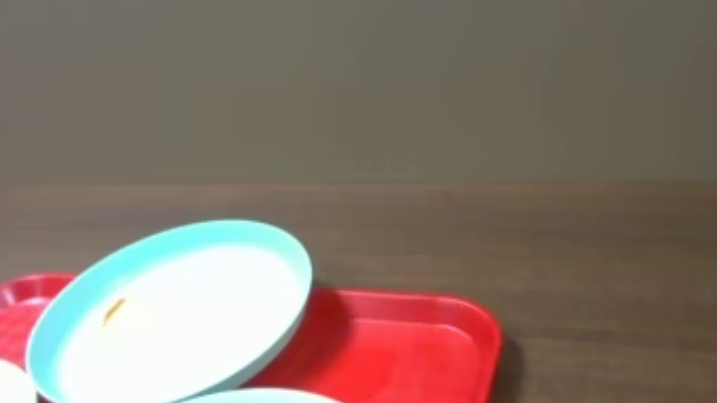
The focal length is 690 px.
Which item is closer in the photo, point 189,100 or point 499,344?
point 499,344

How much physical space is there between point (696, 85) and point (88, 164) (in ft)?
2.007

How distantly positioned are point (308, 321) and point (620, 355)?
0.196 meters

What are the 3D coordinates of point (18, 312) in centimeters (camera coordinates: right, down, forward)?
(-25.2, 8.3, 53.5)

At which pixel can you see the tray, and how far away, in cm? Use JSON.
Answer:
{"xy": [433, 357], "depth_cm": 40.0}

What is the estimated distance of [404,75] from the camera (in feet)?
1.961

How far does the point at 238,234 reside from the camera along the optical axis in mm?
517

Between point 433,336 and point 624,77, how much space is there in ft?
0.892

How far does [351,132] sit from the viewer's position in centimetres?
64.2

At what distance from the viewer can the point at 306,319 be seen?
1.505ft

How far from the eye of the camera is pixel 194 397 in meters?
0.374

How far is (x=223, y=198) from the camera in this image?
0.684 m

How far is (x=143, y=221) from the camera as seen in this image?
660mm

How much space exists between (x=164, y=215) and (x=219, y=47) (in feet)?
0.544

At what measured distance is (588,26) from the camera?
0.525m

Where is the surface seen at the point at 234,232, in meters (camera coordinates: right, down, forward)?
(-0.090, 0.023, 0.518)

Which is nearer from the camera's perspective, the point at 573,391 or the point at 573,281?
the point at 573,391

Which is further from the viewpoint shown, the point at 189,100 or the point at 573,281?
the point at 189,100
